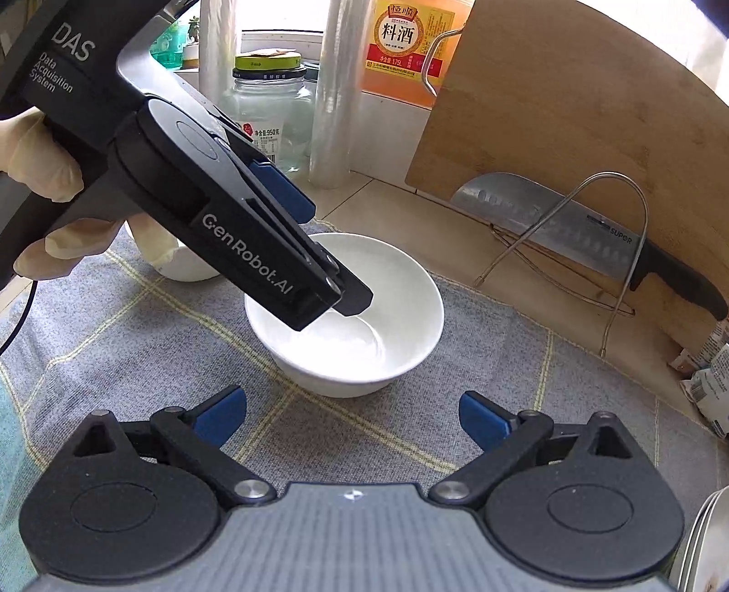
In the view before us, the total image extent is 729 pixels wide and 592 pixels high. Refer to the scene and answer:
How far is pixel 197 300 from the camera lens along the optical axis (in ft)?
0.763

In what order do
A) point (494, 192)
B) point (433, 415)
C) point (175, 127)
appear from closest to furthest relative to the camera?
point (175, 127)
point (433, 415)
point (494, 192)

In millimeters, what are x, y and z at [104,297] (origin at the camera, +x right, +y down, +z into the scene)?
(-202, -12, 222)

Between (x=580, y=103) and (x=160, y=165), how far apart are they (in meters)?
0.302

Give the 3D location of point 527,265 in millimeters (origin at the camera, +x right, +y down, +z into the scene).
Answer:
(186, -50, 325)

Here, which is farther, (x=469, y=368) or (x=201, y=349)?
(x=469, y=368)

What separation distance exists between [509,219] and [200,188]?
0.250 meters

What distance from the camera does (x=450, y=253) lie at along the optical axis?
0.316 meters

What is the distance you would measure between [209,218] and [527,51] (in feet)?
0.968

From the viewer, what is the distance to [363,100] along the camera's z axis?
336mm

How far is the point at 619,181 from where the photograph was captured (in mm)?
199

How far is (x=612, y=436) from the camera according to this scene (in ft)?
0.209

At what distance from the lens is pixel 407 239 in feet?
1.051

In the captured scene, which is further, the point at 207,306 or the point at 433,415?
the point at 207,306

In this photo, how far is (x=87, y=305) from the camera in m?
0.214

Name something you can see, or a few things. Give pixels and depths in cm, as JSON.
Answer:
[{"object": "grey mat", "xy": [137, 355], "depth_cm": 19.3}]

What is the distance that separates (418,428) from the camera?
194 mm

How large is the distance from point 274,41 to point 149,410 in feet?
1.884
